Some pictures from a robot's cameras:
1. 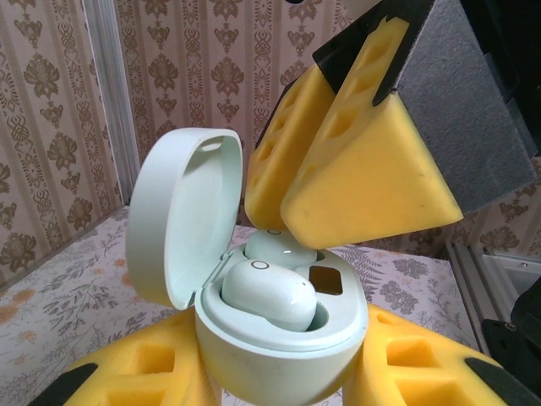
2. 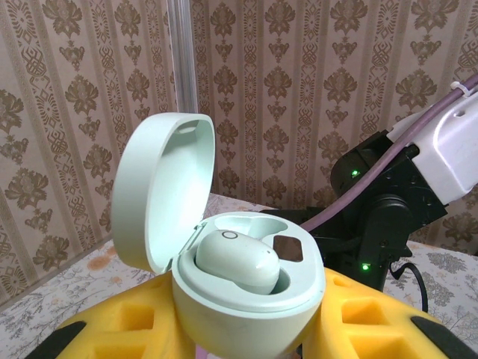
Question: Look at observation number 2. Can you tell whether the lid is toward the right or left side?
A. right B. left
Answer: B

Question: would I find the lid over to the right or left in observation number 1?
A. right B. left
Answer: B

